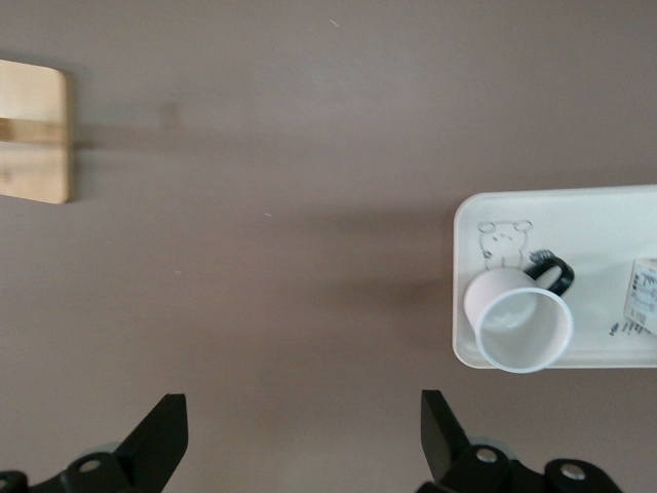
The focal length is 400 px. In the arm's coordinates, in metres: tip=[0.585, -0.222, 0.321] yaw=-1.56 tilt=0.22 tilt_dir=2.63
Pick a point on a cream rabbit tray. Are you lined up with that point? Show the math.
Cream rabbit tray: pixel (598, 228)
Spot straight below the gripper: (352, 228)
Gap right in the image ≈ 0.279 m
Gap up in the image ≈ 0.000 m
Image right, in the arm's axes = (cos(yaw), sin(yaw)) = (cos(-1.56), sin(-1.56)) = (0.011, -1.000)
Image up, in the arm's axes = (-sin(yaw), cos(yaw)) = (1.000, 0.011)
Move = gap right * image right + gap up * image up = 0.279 * (0.011, -1.000) + 0.000 * (1.000, 0.011) = (0.003, -0.279) m
Target = tip + move = (0.585, -0.222) + (0.003, -0.279) = (0.588, -0.501) m
Length of the move = sqrt(0.003^2 + (-0.279)^2) = 0.279 m
Lined up (within 0.02 m)? 0.279 >= 0.02, so no
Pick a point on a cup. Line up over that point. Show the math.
Cup: pixel (520, 320)
Spot straight below the gripper: (352, 228)
Gap right in the image ≈ 0.203 m
Gap up in the image ≈ -0.113 m
Image right, in the arm's axes = (cos(yaw), sin(yaw)) = (cos(-1.56), sin(-1.56)) = (0.011, -1.000)
Image up, in the arm's axes = (-sin(yaw), cos(yaw)) = (1.000, 0.011)
Move = gap right * image right + gap up * image up = 0.203 * (0.011, -1.000) + (-0.113) * (1.000, 0.011) = (-0.111, -0.204) m
Target = tip + move = (0.585, -0.222) + (-0.111, -0.204) = (0.474, -0.426) m
Length of the move = sqrt((-0.111)^2 + (-0.204)^2) = 0.232 m
Lined up before the move (within 0.02 m)? 0.232 >= 0.02, so no
